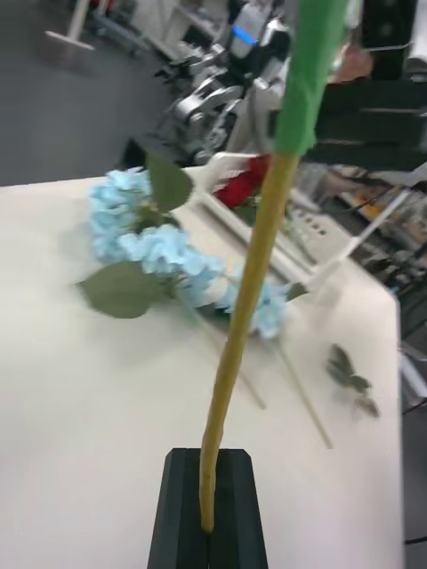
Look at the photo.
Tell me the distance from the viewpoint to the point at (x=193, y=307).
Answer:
Approximately 54.0cm.
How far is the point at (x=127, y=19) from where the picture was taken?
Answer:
Approximately 511.9cm.
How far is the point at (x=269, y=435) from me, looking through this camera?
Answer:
Approximately 44.1cm.
